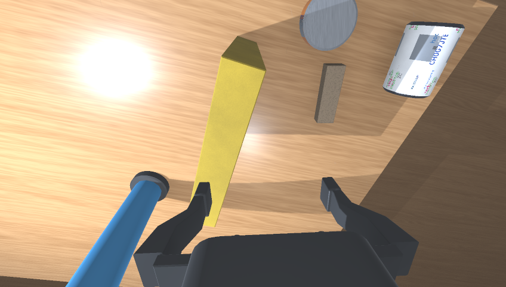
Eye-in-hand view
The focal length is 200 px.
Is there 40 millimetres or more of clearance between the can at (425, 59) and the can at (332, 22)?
yes
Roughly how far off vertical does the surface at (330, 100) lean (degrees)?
90
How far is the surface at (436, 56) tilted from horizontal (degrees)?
7
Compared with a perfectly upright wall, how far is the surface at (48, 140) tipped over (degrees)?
90
